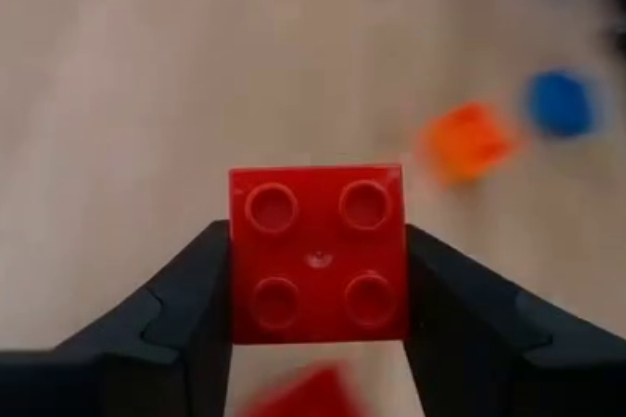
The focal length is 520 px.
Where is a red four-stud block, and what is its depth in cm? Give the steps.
Position in the image: (317, 255)
Opposite edges: (315, 166), (320, 342)
Span in the image = √((320 - 315)² + (342 - 166)²) = 176 px
Actual span ≈ 3.1 cm
Depth = focal length × actual span / span in the image = 520 × 3.1 / 176 = 9.2 cm
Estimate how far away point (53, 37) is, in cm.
18.7
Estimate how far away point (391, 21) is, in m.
0.285
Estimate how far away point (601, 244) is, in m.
0.295
